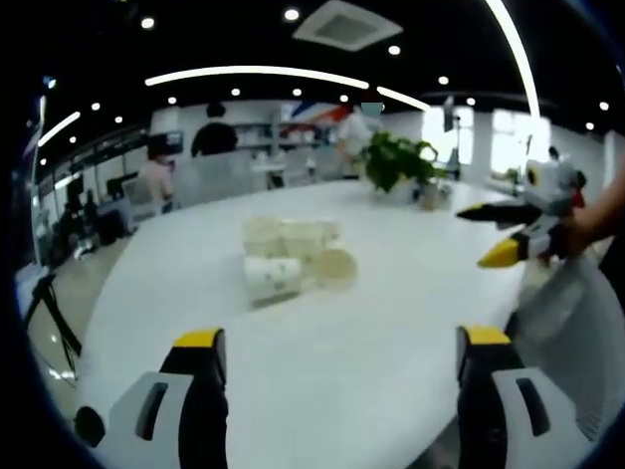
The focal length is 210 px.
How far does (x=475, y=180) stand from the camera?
410.5 cm

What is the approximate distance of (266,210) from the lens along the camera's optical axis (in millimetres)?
812

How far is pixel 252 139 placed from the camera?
15.410 ft

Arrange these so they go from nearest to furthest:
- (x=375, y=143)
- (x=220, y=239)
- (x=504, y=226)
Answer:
(x=504, y=226)
(x=220, y=239)
(x=375, y=143)

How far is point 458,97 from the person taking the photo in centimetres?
352.6

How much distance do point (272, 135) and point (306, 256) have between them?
5.30 meters

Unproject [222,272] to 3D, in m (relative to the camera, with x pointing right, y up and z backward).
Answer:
(-0.188, -0.076, -0.406)

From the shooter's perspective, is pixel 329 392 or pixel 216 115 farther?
pixel 216 115

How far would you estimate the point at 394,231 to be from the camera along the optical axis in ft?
1.85

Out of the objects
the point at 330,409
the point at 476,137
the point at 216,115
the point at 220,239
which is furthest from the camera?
the point at 476,137

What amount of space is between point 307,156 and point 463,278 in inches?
117.54

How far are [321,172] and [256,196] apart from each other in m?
1.95

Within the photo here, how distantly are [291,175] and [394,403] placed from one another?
2.97 metres

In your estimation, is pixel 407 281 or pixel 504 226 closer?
pixel 504 226

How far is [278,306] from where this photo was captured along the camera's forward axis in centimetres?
31.2

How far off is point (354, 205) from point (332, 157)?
2.58m

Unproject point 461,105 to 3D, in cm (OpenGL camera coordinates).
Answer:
(377.4, 348.6, -376.5)

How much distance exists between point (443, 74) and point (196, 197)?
17.070ft

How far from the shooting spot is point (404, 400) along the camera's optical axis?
150 mm

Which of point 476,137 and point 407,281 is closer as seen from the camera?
point 407,281

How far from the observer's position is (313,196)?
1.00 m

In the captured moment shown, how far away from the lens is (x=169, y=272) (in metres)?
0.41

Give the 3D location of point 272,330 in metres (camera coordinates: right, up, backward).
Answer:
(-0.057, -0.129, -0.266)
